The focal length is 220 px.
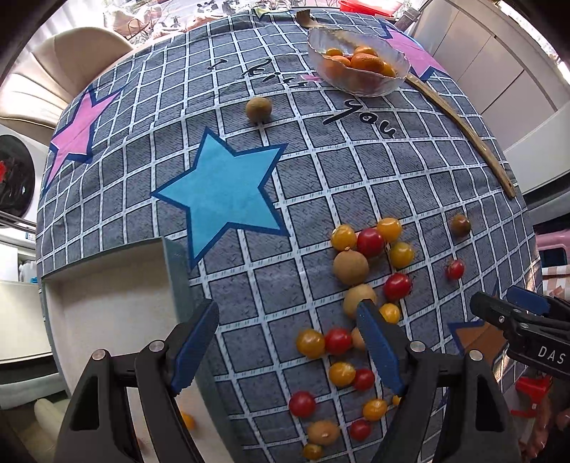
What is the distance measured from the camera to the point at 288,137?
0.624ft

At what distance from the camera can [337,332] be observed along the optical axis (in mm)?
149

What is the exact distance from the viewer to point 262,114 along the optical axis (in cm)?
18.0

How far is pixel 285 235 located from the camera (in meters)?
0.174

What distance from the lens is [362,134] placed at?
19.2cm

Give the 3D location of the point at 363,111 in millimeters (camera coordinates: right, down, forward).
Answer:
(83, -141, 196)

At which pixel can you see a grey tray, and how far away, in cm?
(175, 271), 14.0 cm

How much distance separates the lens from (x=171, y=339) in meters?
0.070

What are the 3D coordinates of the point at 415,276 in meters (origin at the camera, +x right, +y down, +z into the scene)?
(0.114, 0.030, 0.170)

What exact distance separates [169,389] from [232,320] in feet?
0.368

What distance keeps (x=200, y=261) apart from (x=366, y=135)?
19.5 centimetres

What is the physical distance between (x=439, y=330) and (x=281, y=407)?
161 mm

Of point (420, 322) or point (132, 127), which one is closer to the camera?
point (420, 322)

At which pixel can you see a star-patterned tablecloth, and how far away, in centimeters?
(356, 171), 18.4 centimeters

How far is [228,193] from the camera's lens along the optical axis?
17.9cm

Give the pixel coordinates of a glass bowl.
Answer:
[388, 87]

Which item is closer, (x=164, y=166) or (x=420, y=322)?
(x=420, y=322)

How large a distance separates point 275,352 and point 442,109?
13.90 inches

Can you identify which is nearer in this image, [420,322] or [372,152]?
[420,322]

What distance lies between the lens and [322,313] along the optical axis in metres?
0.164
